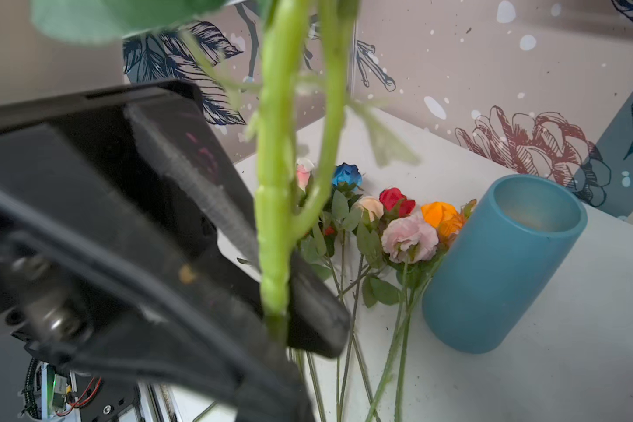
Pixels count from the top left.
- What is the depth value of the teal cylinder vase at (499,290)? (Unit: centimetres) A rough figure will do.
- I'd estimate 29 centimetres.
